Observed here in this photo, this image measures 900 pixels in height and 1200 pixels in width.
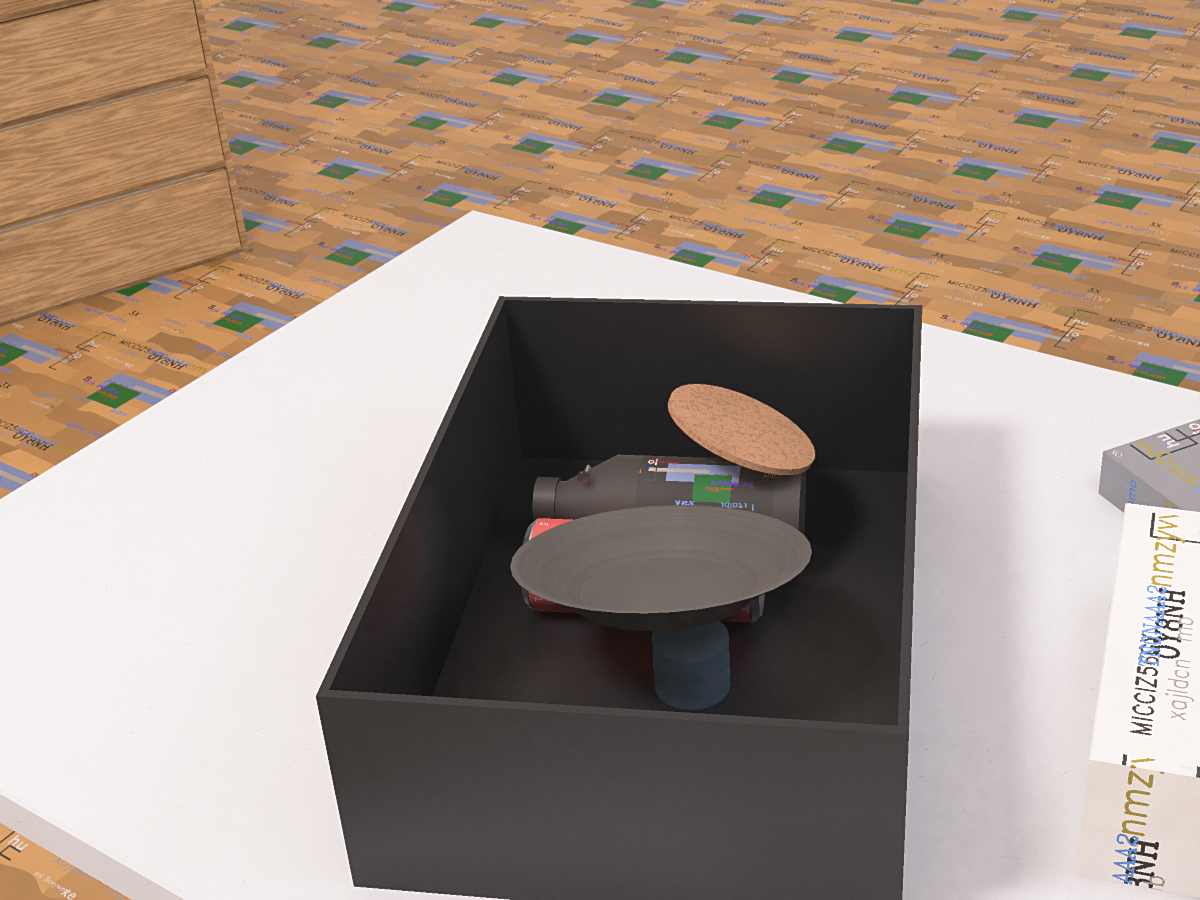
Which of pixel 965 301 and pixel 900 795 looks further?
pixel 965 301

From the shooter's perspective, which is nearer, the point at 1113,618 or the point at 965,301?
the point at 1113,618

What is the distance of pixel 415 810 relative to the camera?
80.4cm

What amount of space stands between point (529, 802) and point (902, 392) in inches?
16.02

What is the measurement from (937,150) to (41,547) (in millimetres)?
2259

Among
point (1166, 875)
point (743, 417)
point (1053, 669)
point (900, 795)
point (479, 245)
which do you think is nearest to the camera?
point (900, 795)

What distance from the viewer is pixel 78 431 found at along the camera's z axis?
2445mm

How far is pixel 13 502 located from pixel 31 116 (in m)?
1.630

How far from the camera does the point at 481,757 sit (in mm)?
779

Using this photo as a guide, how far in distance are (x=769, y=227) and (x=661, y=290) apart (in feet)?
5.074

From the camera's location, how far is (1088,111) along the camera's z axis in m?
3.169

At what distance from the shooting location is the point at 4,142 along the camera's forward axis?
8.521 ft

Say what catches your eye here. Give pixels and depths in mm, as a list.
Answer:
- cylinder (692, 666): 911 mm
- plate (661, 564): 949 mm

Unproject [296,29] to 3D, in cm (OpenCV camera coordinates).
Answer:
(-66.9, -92.7, 384.4)

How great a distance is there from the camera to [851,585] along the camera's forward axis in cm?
100.9

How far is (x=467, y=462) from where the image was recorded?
1.007 meters

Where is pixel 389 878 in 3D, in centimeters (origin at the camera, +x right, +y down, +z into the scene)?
(-10.0, 20.5, 83.3)

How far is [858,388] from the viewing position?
42.36 inches
